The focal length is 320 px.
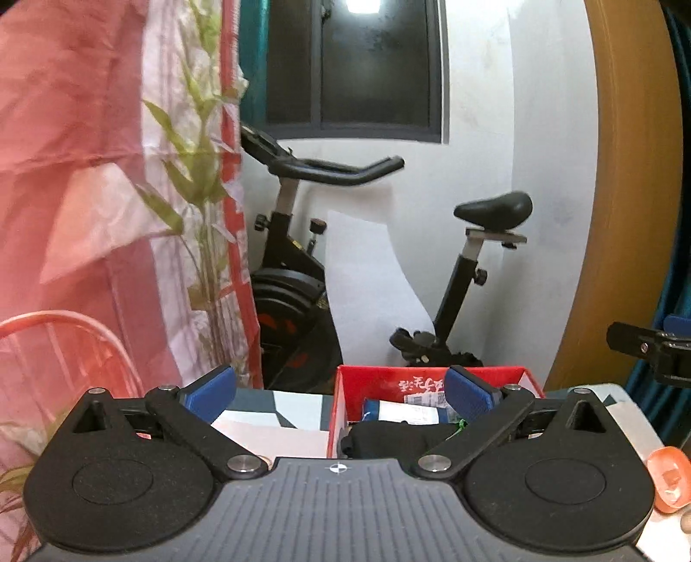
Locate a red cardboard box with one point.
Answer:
(345, 389)

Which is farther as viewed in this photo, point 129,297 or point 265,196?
point 265,196

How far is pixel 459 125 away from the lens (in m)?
1.024

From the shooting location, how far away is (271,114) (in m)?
1.236

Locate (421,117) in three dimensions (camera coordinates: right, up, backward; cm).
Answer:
(33.7, 70.6, -116.0)

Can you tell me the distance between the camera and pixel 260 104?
4.035 ft

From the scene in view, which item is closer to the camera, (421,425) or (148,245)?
(421,425)

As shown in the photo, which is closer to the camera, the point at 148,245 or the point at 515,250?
the point at 148,245

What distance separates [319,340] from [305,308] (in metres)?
0.117

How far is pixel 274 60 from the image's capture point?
45.14 inches

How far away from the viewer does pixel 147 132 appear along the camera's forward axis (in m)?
0.394

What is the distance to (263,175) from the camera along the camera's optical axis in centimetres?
112.5

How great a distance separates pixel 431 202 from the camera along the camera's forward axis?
1.149 metres

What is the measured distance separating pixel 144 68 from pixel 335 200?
0.887m

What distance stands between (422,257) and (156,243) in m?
0.973

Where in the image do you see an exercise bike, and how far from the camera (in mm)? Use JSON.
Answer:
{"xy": [302, 276], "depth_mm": 991}

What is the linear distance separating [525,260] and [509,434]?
111.4 cm

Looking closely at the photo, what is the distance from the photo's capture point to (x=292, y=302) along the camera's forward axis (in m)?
1.012

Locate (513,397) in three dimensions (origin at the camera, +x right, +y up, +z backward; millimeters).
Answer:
(52, -32, -83)
